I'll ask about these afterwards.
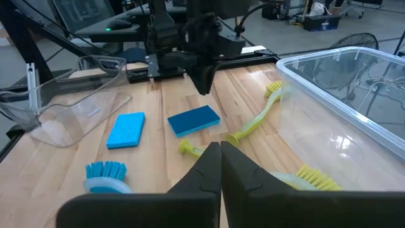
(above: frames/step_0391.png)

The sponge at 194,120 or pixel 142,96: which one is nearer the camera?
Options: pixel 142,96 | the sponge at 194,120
the sponge at 194,120
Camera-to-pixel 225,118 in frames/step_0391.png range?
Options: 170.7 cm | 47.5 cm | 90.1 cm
47.5 cm
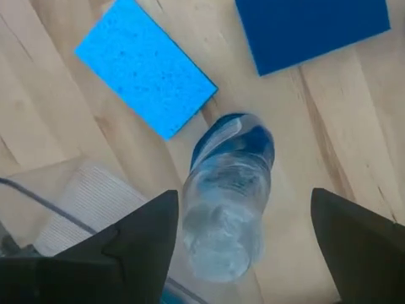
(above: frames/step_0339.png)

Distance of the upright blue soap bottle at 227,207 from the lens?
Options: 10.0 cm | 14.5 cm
10.0 cm
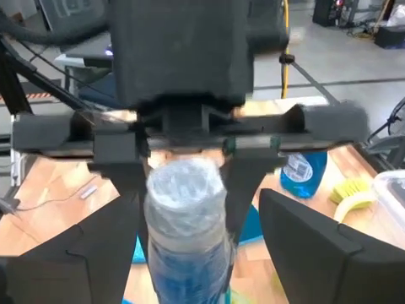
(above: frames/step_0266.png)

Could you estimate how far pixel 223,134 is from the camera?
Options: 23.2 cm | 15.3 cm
15.3 cm
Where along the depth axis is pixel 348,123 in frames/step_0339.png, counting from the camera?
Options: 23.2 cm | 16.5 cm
23.2 cm
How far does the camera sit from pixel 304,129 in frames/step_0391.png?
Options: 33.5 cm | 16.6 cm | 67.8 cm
33.5 cm
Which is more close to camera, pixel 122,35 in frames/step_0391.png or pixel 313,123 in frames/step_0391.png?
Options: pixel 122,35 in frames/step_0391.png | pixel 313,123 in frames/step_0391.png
pixel 313,123 in frames/step_0391.png
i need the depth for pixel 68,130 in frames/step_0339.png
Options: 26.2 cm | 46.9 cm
26.2 cm
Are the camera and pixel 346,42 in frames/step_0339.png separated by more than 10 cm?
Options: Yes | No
Yes
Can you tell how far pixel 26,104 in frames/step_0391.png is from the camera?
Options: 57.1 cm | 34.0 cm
57.1 cm
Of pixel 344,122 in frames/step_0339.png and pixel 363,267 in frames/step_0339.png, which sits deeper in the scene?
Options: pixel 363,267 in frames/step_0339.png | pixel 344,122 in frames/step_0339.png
pixel 344,122 in frames/step_0339.png
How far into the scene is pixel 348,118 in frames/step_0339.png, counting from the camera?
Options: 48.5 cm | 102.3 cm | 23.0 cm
23.0 cm
